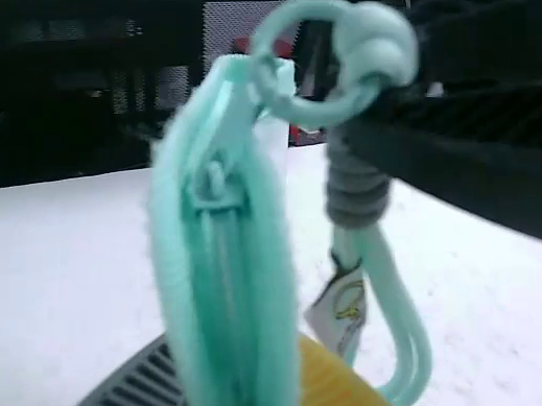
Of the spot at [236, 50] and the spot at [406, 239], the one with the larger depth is the spot at [236, 50].
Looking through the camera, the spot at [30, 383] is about 11.4 inches away.
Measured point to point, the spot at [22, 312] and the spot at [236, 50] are 15.6 inches apart.
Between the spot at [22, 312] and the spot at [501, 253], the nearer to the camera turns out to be the spot at [22, 312].
